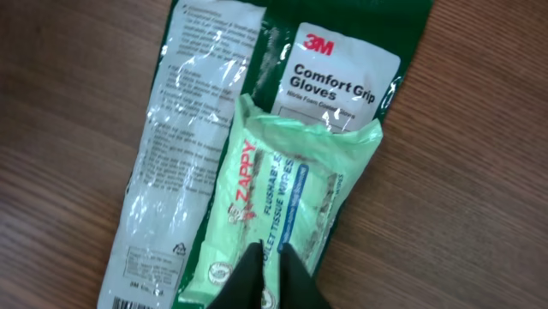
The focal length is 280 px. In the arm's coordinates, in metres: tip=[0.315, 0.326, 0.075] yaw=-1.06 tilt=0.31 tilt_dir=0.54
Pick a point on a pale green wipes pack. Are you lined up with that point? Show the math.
Pale green wipes pack: pixel (294, 164)
Spot straight below the gripper: (272, 213)
Offset right in the picture: about 0.010 m
Offset up in the picture: about 0.026 m
Picture right, in the arm's axes = (cos(yaw), sin(yaw)) = (cos(-1.06), sin(-1.06)) = (0.489, -0.872)
Picture up, in the arm's axes = (-sin(yaw), cos(yaw)) = (0.872, 0.489)
Move = offset right * picture right + offset up * picture up = 0.010 * (0.489, -0.872) + 0.026 * (0.872, 0.489) = (0.028, 0.004) m
Goal = tip + move = (0.315, 0.326) + (0.028, 0.004) = (0.343, 0.330) m
Distance to move = sqrt(0.028^2 + 0.004^2) = 0.028 m
Lined up (within 0.02 m)? 0.028 >= 0.02, so no
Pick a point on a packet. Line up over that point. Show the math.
Packet: pixel (210, 39)
Spot straight below the gripper: (272, 213)
Offset right in the picture: about -0.036 m
Offset up in the picture: about 0.093 m
Picture right, in the arm's axes = (cos(yaw), sin(yaw)) = (cos(-1.06), sin(-1.06)) = (0.489, -0.872)
Picture up, in the arm's axes = (-sin(yaw), cos(yaw)) = (0.872, 0.489)
Move = offset right * picture right + offset up * picture up = -0.036 * (0.489, -0.872) + 0.093 * (0.872, 0.489) = (0.063, 0.077) m
Goal = tip + move = (0.315, 0.326) + (0.063, 0.077) = (0.378, 0.403) m
Distance to move = sqrt(0.063^2 + 0.077^2) = 0.099 m
Lined up already (within 0.02 m)? 0.099 >= 0.02, so no
